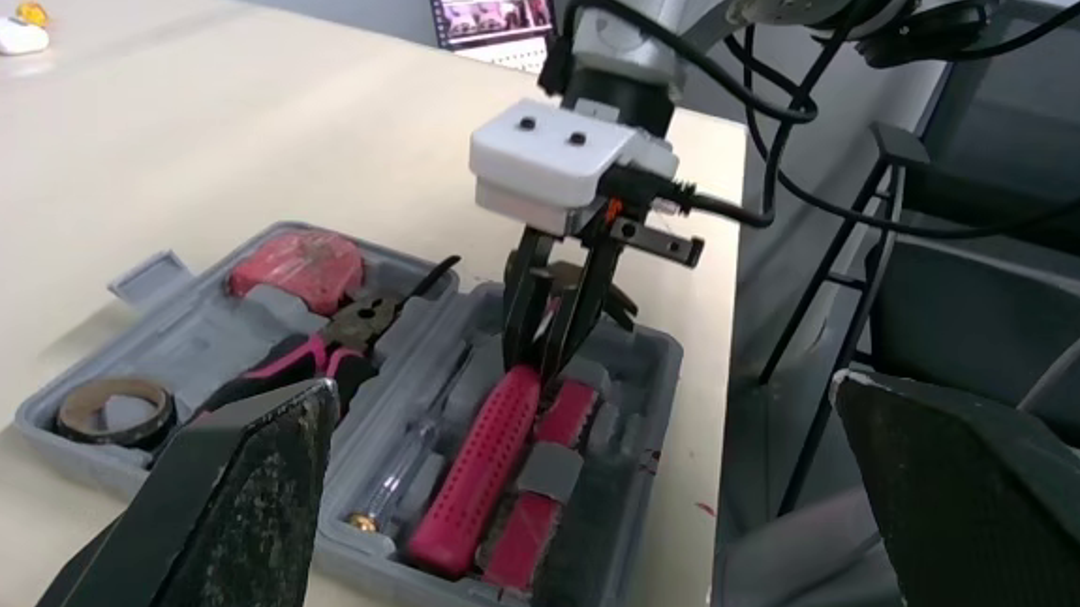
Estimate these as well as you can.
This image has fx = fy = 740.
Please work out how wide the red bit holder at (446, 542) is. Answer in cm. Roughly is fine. 2 centimeters
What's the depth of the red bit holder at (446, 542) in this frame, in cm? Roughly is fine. 26 centimeters
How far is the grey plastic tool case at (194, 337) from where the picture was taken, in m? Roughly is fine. 0.34 meters
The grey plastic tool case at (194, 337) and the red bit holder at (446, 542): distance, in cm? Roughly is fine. 17 centimeters
